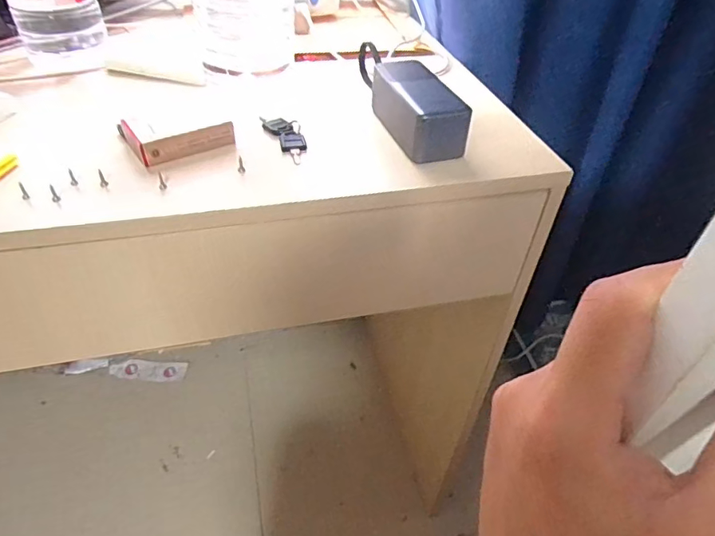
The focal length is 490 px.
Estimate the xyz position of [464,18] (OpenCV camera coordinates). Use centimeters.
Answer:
(14.2, -33.2, 65.9)

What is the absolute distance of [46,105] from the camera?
1.742 ft

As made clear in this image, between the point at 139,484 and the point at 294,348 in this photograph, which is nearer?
the point at 139,484

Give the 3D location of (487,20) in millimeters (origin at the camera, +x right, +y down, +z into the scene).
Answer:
(174, -331, 660)

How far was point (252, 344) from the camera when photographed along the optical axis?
1.236 metres

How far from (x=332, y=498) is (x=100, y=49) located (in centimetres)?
88.0

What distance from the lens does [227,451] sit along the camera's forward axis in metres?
1.067

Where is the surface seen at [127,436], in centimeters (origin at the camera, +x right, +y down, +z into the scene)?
(-51.4, 37.7, 110.4)

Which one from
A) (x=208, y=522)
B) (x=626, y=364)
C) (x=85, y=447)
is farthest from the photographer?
(x=85, y=447)

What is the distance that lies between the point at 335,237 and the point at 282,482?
0.722 metres

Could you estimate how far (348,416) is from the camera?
3.705ft

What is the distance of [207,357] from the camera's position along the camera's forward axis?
1.243 metres

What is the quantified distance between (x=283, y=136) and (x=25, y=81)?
32.7 centimetres

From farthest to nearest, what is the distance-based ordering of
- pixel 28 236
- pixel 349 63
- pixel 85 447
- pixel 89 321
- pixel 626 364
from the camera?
pixel 85 447 → pixel 349 63 → pixel 89 321 → pixel 28 236 → pixel 626 364

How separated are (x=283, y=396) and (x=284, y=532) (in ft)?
0.965

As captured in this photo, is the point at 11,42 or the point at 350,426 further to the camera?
the point at 350,426

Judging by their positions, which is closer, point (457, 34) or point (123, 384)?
point (457, 34)

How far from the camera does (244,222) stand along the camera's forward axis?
0.426 metres

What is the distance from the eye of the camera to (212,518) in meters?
0.954

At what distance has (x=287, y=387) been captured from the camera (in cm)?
116.0

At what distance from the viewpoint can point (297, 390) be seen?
1.158 m

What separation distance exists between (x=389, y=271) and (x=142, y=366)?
3.018 feet

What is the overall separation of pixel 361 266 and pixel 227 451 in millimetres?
749
